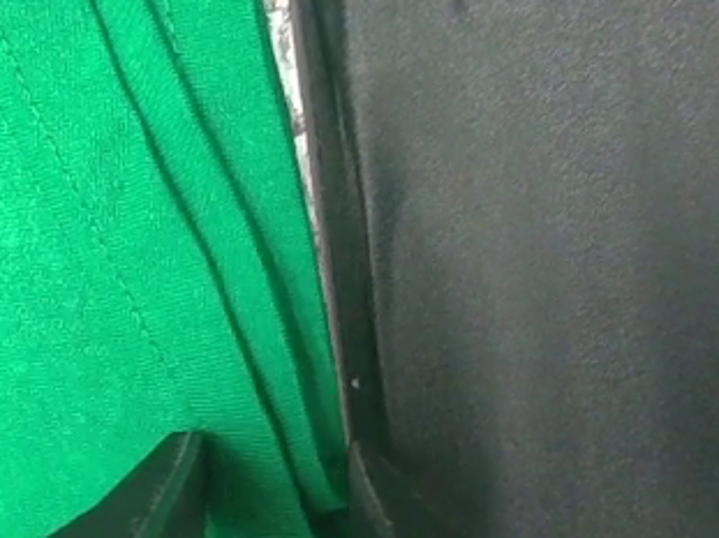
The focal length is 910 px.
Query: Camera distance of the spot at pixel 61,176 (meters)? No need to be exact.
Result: I'd estimate 0.14 meters.
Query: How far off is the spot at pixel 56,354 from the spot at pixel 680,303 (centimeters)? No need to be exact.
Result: The distance is about 10 centimeters.
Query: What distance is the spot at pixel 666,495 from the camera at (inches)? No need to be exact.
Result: Roughly 6 inches from the viewpoint.
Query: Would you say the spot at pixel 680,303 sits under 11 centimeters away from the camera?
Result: No.
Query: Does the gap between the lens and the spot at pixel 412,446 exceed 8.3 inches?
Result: No.
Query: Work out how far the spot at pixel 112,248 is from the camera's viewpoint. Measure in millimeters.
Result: Close to 143 millimeters.
